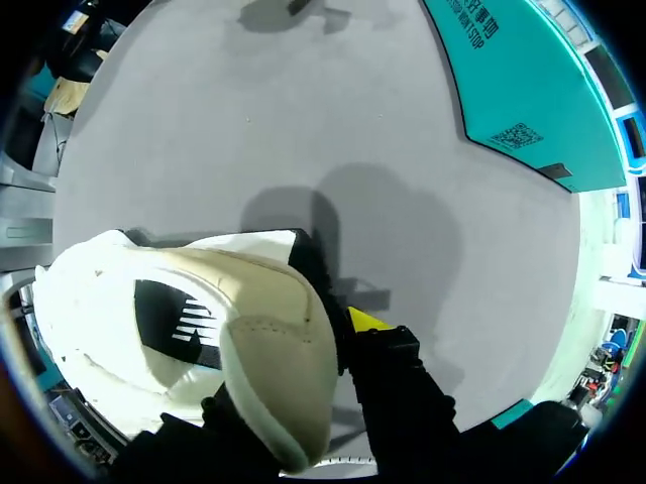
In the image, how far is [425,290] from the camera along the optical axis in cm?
15.6

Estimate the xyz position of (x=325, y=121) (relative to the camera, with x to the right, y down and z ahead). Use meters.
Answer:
(-0.002, -0.085, 0.150)

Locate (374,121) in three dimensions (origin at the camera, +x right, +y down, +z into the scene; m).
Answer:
(0.038, -0.088, 0.152)

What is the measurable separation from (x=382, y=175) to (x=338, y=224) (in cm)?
4.9

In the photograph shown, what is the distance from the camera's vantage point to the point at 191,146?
0.472 ft

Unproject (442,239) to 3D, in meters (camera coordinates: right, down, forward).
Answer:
(0.093, 0.006, 0.157)

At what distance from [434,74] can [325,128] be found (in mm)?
140

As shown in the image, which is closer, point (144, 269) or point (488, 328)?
point (144, 269)

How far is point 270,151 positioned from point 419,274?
0.149 meters

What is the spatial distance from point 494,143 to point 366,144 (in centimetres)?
12.9

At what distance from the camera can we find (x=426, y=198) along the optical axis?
0.155 metres

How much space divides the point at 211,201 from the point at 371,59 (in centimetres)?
19.2

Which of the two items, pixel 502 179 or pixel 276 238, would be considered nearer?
pixel 276 238

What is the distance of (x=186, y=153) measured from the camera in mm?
144

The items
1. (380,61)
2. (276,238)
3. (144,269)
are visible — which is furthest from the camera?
(380,61)

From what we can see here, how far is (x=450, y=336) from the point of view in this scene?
0.520 ft

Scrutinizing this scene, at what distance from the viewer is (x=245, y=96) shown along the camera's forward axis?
0.146m

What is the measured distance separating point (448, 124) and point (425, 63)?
79 millimetres

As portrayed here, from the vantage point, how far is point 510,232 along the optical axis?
16.2 centimetres

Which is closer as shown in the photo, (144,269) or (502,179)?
(144,269)

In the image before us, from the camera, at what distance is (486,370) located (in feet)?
0.535

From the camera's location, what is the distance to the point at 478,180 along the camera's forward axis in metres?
0.158

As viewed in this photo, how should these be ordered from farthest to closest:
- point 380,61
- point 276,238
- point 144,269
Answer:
point 380,61 → point 276,238 → point 144,269
